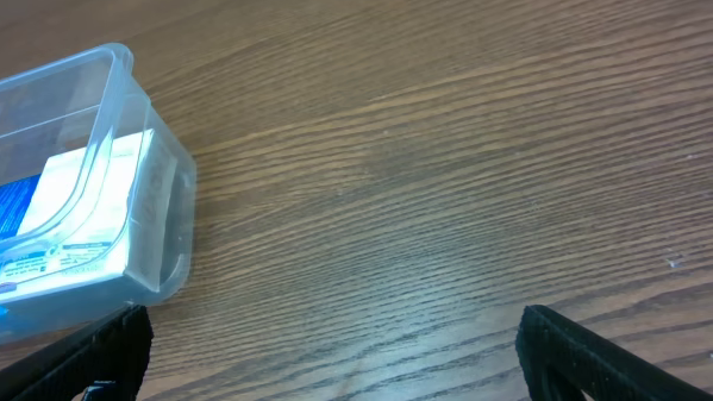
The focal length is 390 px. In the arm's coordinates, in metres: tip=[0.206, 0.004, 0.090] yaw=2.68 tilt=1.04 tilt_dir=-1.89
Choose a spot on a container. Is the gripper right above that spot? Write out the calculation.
Container: at (63, 110)
Spot straight below the gripper: (381, 381)
Gap right in the picture: about -0.193 m
Gap up in the picture: about 0.159 m
Picture right, in the arm's axes = (cos(yaw), sin(yaw)) = (cos(2.68), sin(2.68)) = (-0.895, 0.445)
Picture up, in the arm's axes = (-sin(yaw), cos(yaw)) = (-0.445, -0.895)
Move = gap right * picture right + gap up * picture up = -0.193 * (-0.895, 0.445) + 0.159 * (-0.445, -0.895) = (0.102, -0.228) m
New position = tip + move = (0.206, 0.004) + (0.102, -0.228) = (0.308, -0.224) m
Distance to move = sqrt(0.102^2 + (-0.228)^2) = 0.250 m
Lined up (within 0.02 m)? 0.250 >= 0.02, so no
